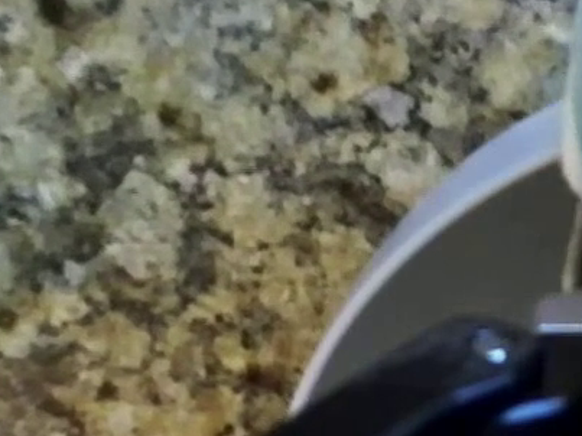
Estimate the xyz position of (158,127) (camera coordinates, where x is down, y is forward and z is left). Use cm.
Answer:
(-1.9, 22.3, 2.7)

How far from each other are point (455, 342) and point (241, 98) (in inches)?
4.29

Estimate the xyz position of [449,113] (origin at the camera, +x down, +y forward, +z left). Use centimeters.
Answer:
(-2.1, 21.2, -3.2)

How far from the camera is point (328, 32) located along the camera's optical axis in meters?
0.21

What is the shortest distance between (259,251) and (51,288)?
0.158 ft

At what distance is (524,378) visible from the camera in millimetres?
118

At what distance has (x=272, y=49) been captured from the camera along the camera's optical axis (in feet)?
0.69

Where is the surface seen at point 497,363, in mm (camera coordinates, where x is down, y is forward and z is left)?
(16, 116, -23)

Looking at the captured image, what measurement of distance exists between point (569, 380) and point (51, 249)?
5.81 inches

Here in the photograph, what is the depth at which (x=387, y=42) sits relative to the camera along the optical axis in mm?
207

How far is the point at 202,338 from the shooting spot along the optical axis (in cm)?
24.9

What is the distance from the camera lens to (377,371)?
11.7cm

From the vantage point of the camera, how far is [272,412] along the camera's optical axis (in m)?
0.26

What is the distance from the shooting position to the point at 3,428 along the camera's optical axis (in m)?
0.27

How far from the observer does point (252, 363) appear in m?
0.25

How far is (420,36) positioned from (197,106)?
0.05 metres
